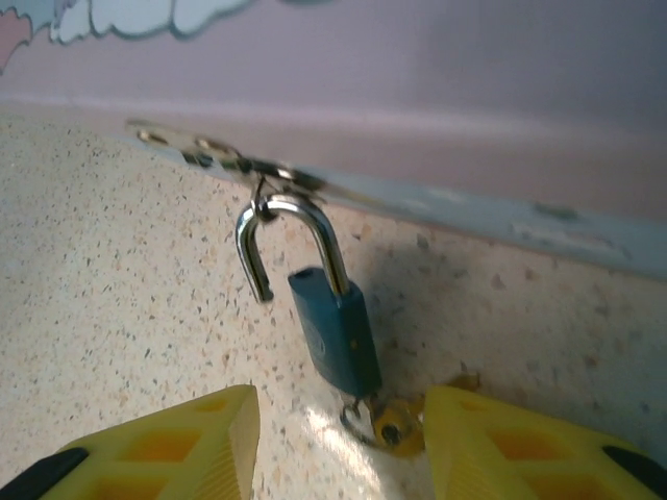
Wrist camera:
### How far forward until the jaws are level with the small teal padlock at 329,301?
0.6cm

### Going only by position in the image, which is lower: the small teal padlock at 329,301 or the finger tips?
The finger tips

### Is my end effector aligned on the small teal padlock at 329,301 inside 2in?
Yes

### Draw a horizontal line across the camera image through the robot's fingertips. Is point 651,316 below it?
No

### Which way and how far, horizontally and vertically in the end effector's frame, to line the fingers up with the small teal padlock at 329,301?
0.3cm to the left / 2.4cm up

